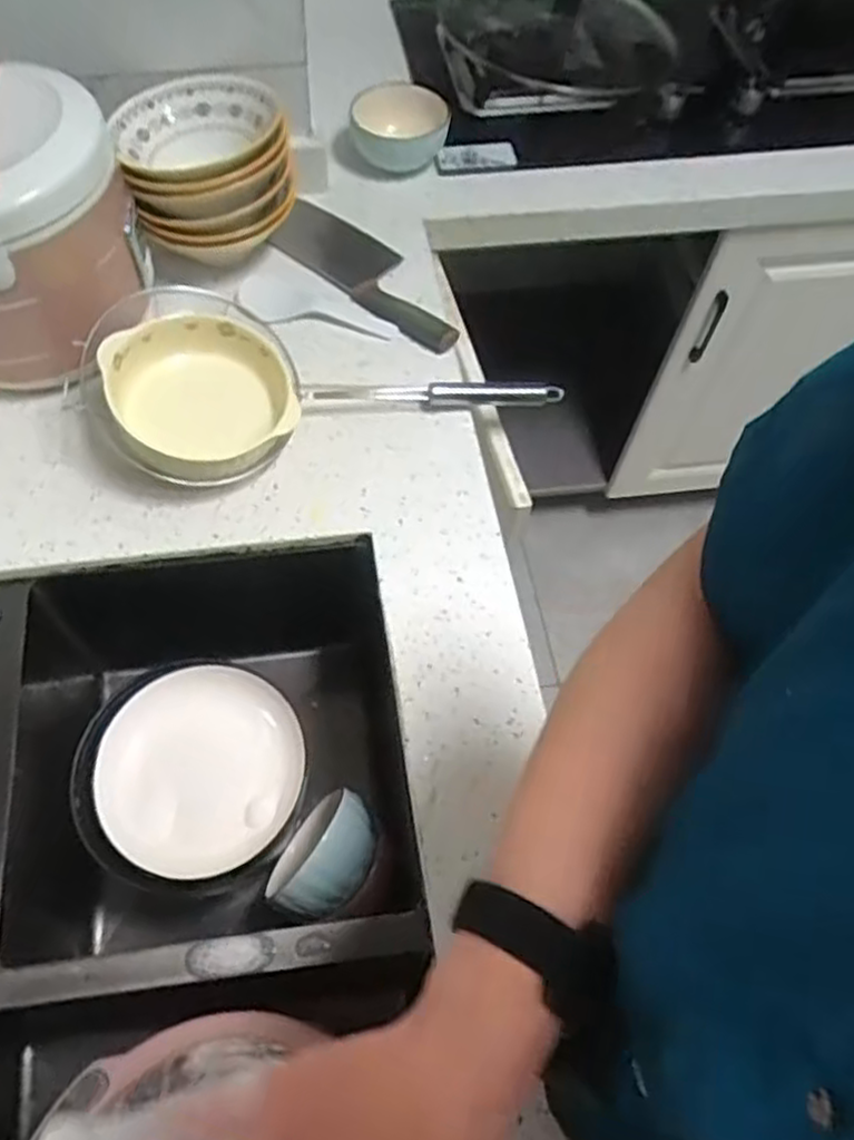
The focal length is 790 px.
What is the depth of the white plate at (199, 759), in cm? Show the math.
Opposite edges: (197, 665), (197, 881)
Actual span ~ 19.1 cm
Span in pixels = 881 - 665 = 216 px
Depth = focal length * actual span / span in pixels = 790 * 19.1 / 216 = 69.9 cm
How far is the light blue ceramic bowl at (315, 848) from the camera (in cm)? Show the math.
Opposite edges: (361, 798), (287, 914)
Actual span ~ 12.2 cm
Span in pixels = sqrt((361 - 287)**2 + (914 - 798)**2) = 138 px
Depth = focal length * actual span / span in pixels = 790 * 12.2 / 138 = 69.8 cm
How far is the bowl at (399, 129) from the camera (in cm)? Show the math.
Opposite edges: (348, 128), (449, 128)
Actual span ~ 12.3 cm
Span in pixels = 449 - 348 = 101 px
Depth = focal length * actual span / span in pixels = 790 * 12.3 / 101 = 96.2 cm
